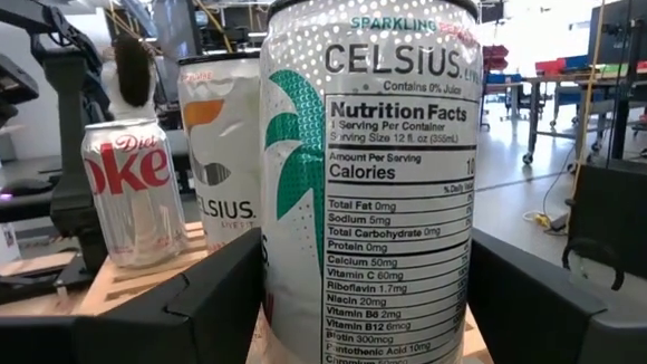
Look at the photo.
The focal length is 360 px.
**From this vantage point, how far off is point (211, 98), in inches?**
5.2 inches.

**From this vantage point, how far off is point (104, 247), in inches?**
25.3 inches.

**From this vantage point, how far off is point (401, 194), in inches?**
2.9 inches.

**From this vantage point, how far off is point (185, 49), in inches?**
41.1 inches.

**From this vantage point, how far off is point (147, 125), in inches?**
12.0 inches.

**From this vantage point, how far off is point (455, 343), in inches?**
3.4 inches.

